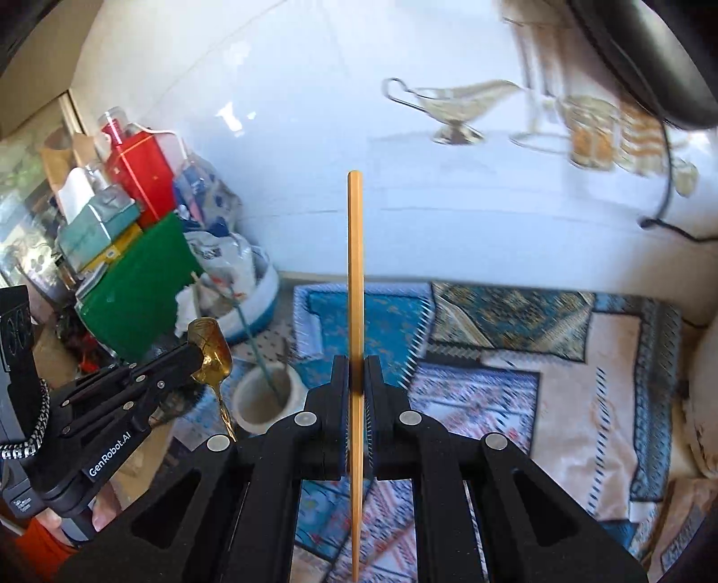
The green box at (143, 278) and the spoon at (210, 350) differ in depth, and the closer of them is the spoon.
The z-distance from the camera to the red box at (138, 175) is 38.1 cm.
The distance from the camera to the white bowl at (251, 287) is 42.5 cm.
Between the white cup at (265, 398) and the metal gravy boat at (453, 107), the one more in the foreground is the metal gravy boat.
Comparing the long wooden chopstick at (354, 268) with pixel (392, 311), the object at greater depth is pixel (392, 311).
Straight-line distance, pixel (166, 150) to the white bowl at (251, 287): 34.9 cm.
The camera is separated from pixel (451, 510) by 4.4 cm.
Looking through the camera, pixel (335, 331) is about 45.7 cm away.
